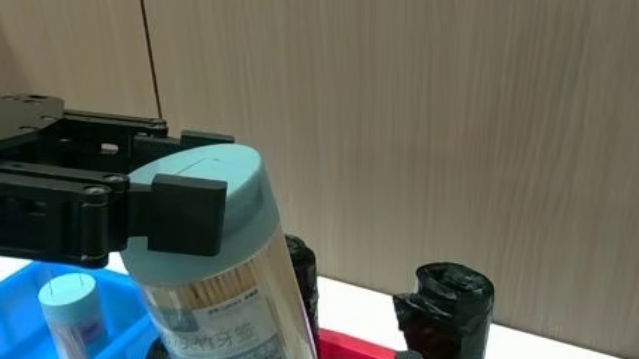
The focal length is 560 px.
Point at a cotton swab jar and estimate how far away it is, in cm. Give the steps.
Position in the image: (231, 337)
Opposite edges: (151, 305), (291, 268)
Span in the image = √((291 − 151)² + (305 − 268)²) = 145 px
Real span ≈ 4.4 cm
Distance = focal length × real span ÷ span in the image = 560 × 4.4 ÷ 145 = 17.0 cm
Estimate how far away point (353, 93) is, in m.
0.527
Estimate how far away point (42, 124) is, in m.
0.161
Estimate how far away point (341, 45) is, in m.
0.514
